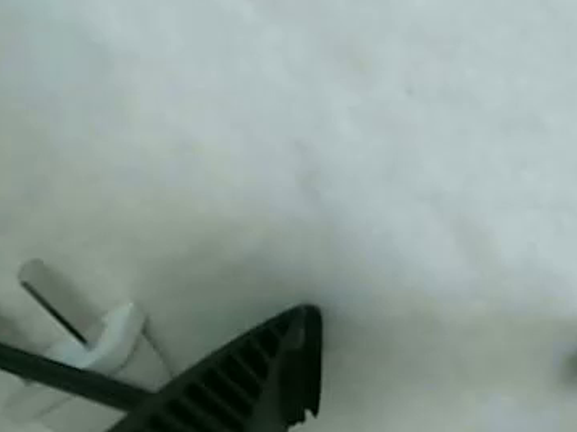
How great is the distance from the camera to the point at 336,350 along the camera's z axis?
156 millimetres

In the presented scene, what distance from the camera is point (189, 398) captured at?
0.108m

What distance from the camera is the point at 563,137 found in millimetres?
134

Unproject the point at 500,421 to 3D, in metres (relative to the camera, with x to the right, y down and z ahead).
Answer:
(0.046, 0.045, 0.158)

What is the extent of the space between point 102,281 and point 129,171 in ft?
0.084

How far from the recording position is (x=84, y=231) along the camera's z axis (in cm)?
15.4

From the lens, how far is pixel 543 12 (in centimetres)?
12.7

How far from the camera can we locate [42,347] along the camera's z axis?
0.158 meters

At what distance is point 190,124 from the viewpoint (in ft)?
0.470

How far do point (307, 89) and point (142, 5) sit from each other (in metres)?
0.033

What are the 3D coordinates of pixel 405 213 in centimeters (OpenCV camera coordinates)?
(2.3, 0.0, 14.4)

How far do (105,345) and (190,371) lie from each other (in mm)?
39

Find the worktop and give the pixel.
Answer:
[476, 45]

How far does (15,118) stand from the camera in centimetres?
14.7
